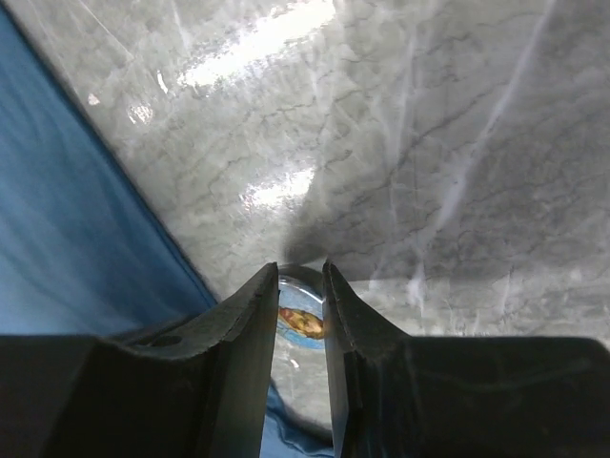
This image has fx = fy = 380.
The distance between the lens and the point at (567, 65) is 0.086m.
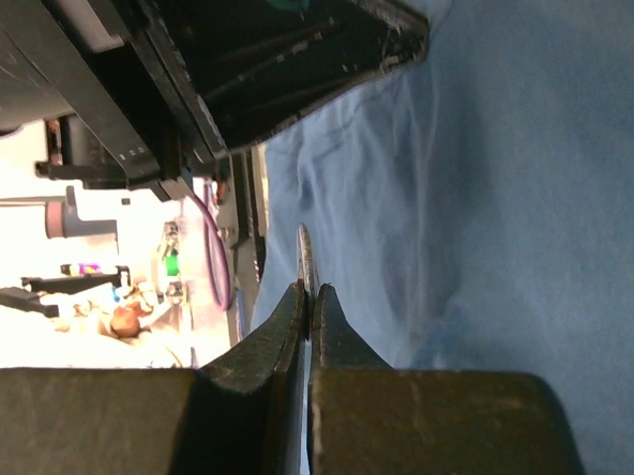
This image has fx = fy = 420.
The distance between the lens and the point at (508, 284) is 0.119m.
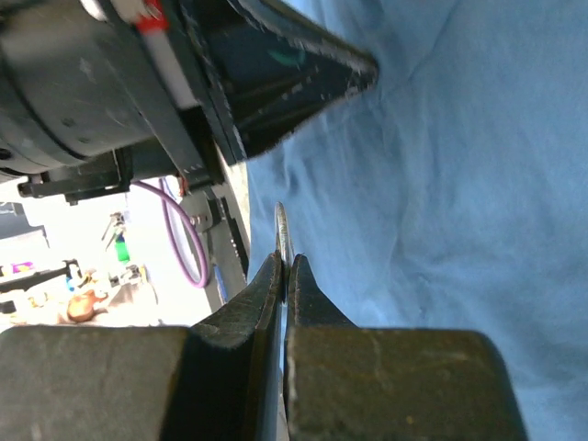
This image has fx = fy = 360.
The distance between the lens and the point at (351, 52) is 0.162m.
